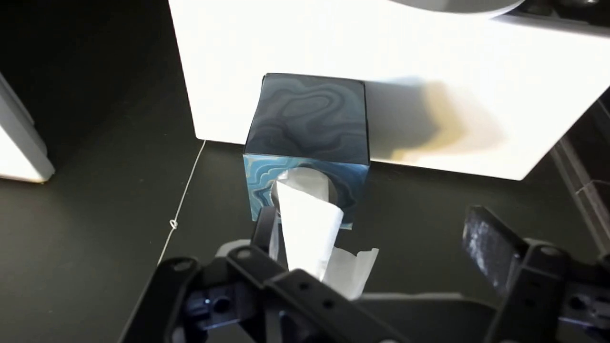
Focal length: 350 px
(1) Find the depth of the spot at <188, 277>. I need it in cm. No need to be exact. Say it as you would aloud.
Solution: ten centimetres
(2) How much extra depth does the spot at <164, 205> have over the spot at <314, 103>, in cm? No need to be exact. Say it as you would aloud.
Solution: six centimetres
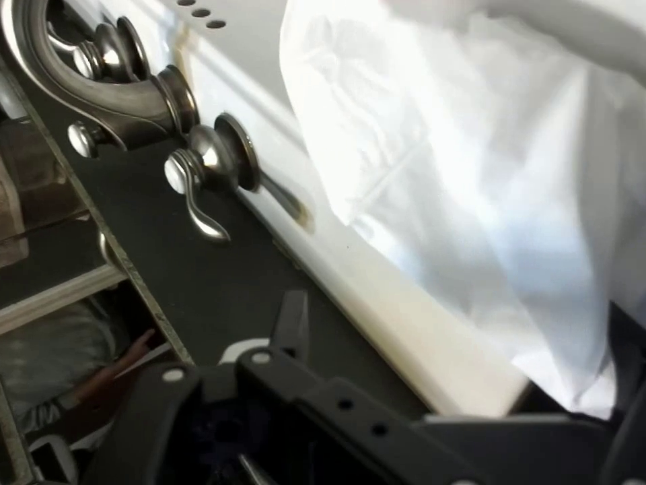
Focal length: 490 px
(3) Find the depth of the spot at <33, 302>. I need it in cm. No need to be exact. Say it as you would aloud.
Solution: one hundred one centimetres
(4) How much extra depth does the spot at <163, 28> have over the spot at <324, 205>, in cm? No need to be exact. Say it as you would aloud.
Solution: twelve centimetres
